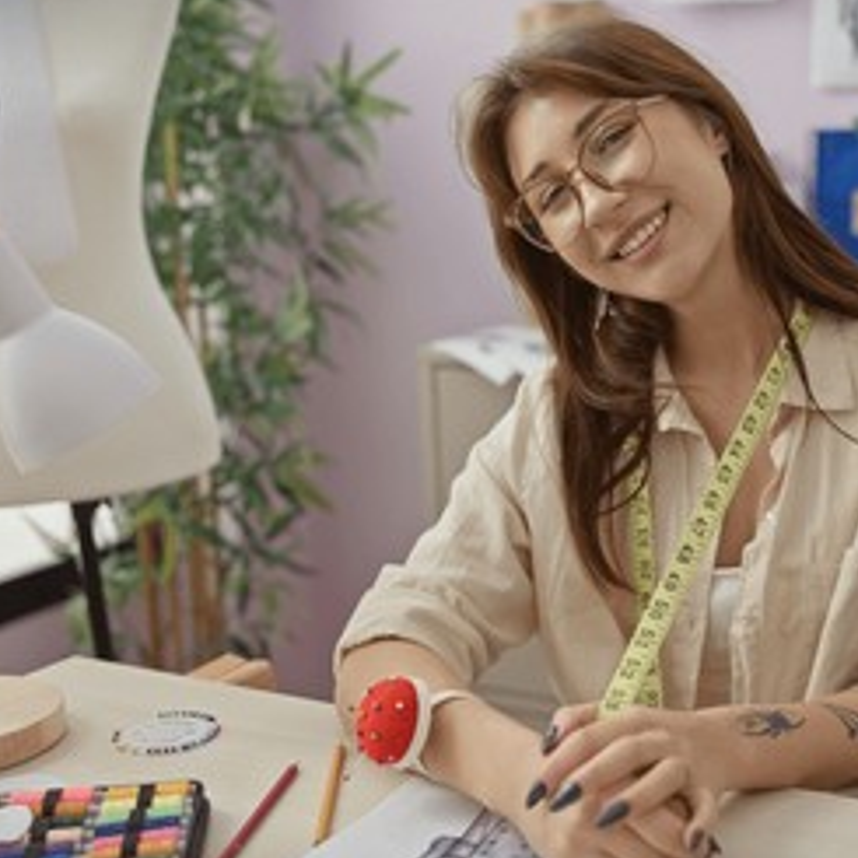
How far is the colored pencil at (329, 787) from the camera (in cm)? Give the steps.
Edge pixels: (340, 743), (320, 843)
True size across the line of sight ≈ 7.3 cm
Size in pixels = √((340 - 320)² + (843 - 743)²) = 102 px
Focal length ≈ 1580 px
Depth = focal length × true size / size in pixels = 1580 × 7.3 / 102 = 113.1 cm
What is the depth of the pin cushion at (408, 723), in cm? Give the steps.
Edge pixels: (356, 748), (469, 694)
True size across the line of sight ≈ 9.2 cm
Size in pixels = √((469 - 356)² + (748 - 694)²) = 125 px
Depth = focal length × true size / size in pixels = 1580 × 9.2 / 125 = 116.3 cm
